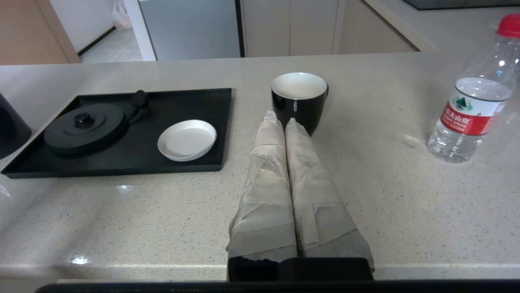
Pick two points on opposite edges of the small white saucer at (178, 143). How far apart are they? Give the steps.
True span: about 9.7 cm
Opposite edges: (159, 151), (215, 130)
Span in the image = sqrt((215 - 159)^2 + (151 - 130)^2) = 60 px
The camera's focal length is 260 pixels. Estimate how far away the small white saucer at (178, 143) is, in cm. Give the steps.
Distance from the camera = focal length * true span / span in the image = 260 * 9.7 / 60 = 42.0 cm
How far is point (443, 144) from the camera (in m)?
0.40
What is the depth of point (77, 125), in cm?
45.0
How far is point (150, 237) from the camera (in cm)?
32.1
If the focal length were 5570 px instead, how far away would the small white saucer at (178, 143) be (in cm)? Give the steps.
Distance from the camera = focal length * true span / span in the image = 5570 * 9.7 / 60 = 900.5 cm
